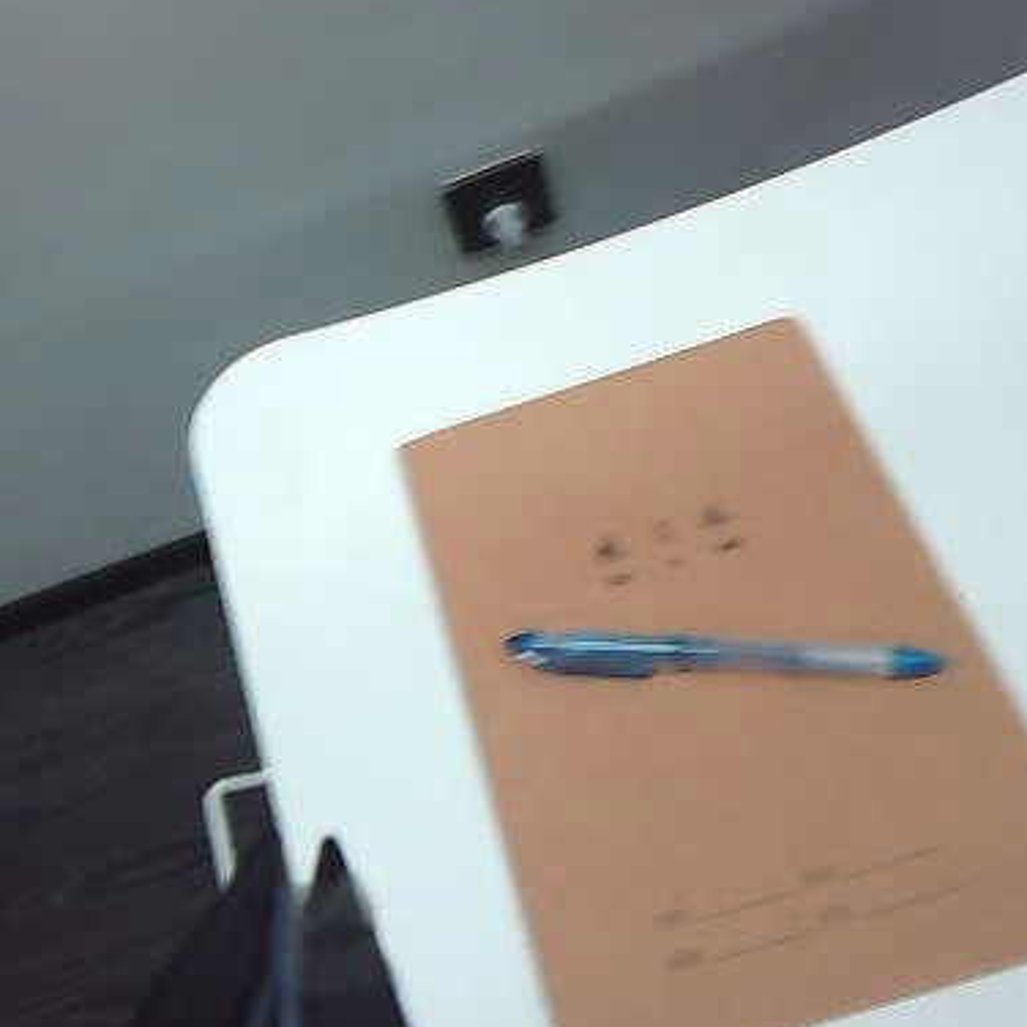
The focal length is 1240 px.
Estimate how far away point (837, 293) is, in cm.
53.0
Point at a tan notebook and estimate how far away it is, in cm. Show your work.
Location: (752, 850)
Edges: (489, 776), (964, 620)
Apparent size = √((964 - 489)² + (776 - 620)²) = 500 px
Actual size ≈ 17.6 cm
Depth = focal length × actual size / apparent size = 1240 × 17.6 / 500 = 43.6 cm
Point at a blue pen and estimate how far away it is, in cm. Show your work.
Location: (550, 651)
Edges: (512, 654), (935, 654)
Apparent size = 935 - 512 = 423 px
Actual size ≈ 14.8 cm
Depth = focal length × actual size / apparent size = 1240 × 14.8 / 423 = 43.4 cm
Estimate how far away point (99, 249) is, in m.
0.972
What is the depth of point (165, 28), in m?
0.834
